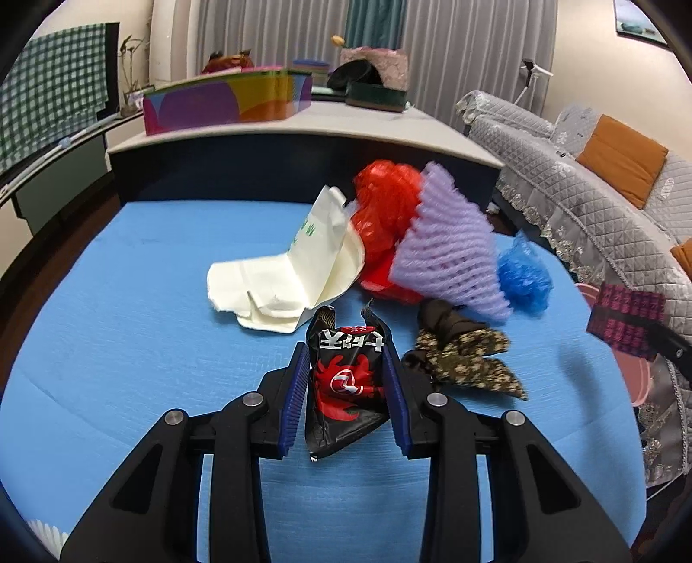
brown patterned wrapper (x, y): 463,355
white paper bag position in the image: 280,281
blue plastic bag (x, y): 523,273
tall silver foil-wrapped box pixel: no tall silver foil-wrapped box visible
